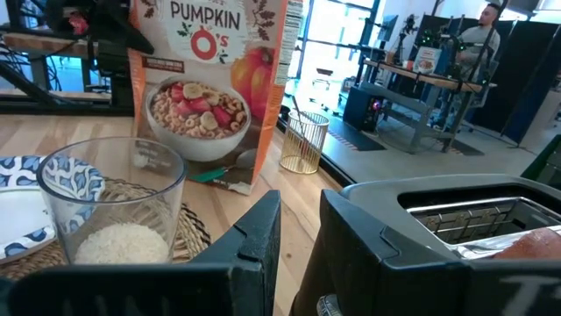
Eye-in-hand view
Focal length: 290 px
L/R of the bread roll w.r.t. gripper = right
